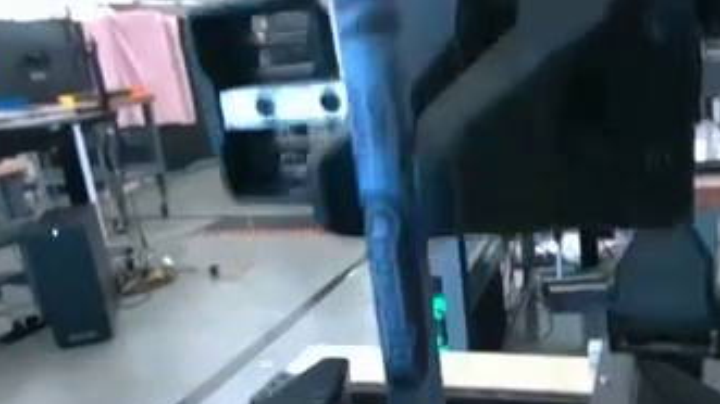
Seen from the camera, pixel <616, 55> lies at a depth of 13cm.
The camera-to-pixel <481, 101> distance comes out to 11cm.
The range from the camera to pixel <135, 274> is 427cm.
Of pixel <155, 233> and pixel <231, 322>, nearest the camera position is pixel <231, 322>.
